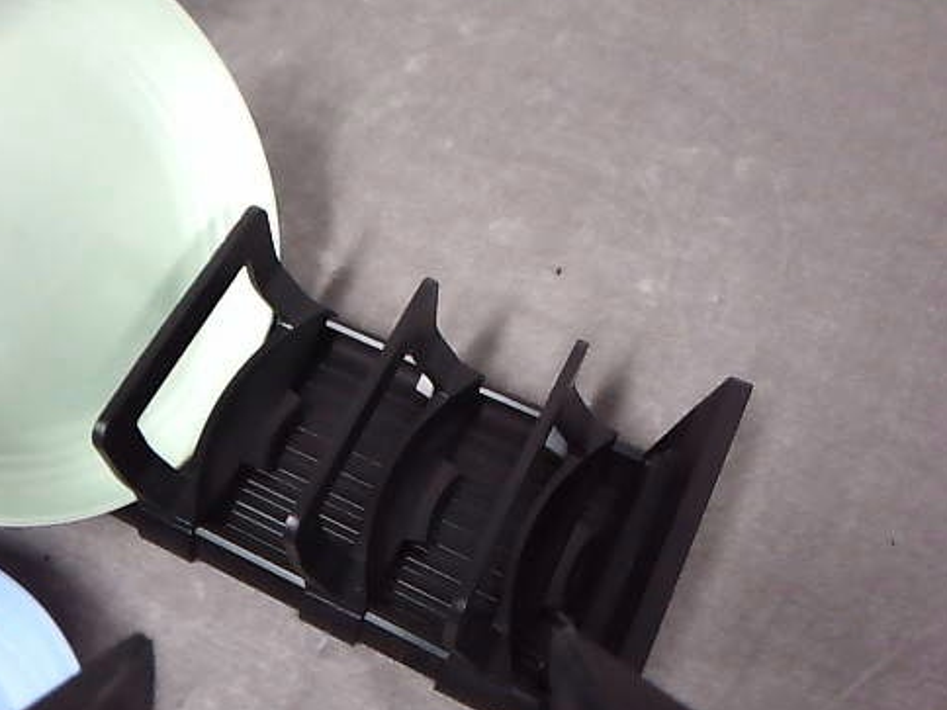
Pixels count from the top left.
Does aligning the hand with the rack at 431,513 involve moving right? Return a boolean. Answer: True
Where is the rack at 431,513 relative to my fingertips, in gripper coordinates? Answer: Right 3.1 centimeters, down 6.9 centimeters, forward 19.4 centimeters
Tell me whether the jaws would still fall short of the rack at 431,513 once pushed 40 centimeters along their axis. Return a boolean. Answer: False
